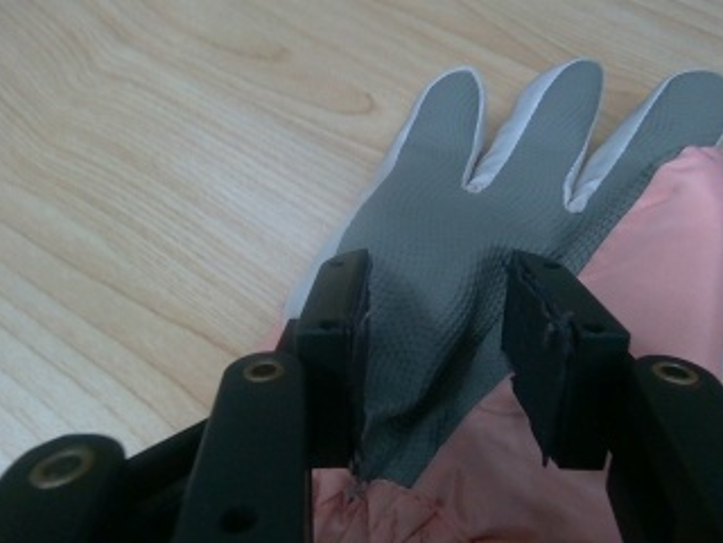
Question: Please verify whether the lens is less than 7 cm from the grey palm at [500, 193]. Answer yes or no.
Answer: no

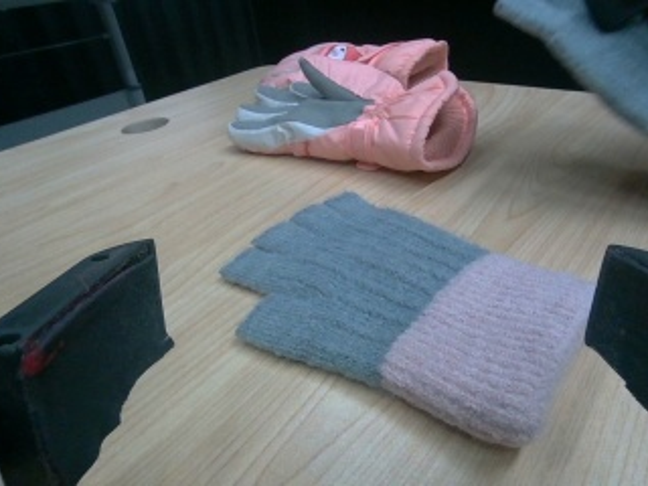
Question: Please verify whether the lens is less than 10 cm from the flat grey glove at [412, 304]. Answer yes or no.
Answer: no

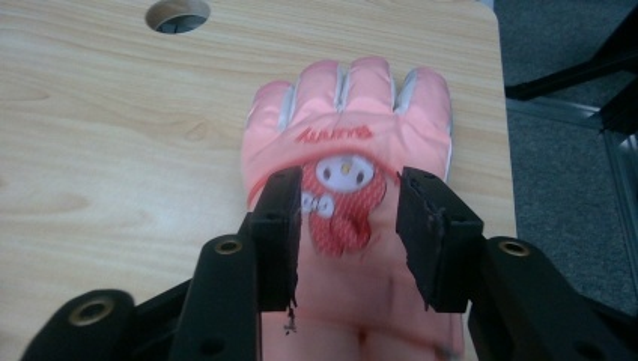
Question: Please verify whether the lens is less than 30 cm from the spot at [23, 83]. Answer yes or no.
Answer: yes

